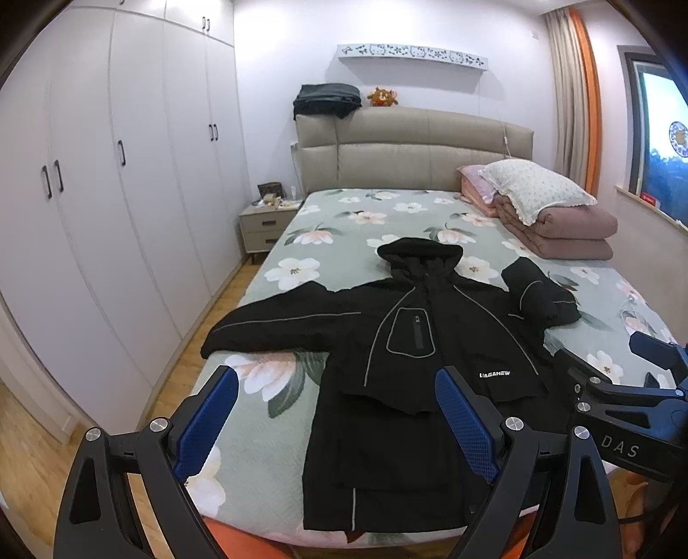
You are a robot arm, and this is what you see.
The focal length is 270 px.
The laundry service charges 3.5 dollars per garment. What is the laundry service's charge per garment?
3.5 dollars
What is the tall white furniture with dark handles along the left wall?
A wardrobe
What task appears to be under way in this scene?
Folding a black jacket
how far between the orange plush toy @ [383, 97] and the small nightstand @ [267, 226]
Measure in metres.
Around 1.36m, point to point.
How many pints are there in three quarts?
Six pints
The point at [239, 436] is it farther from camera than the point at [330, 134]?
no
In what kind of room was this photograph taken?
The photograph was taken in a bedroom.
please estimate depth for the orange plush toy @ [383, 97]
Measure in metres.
1.60m.
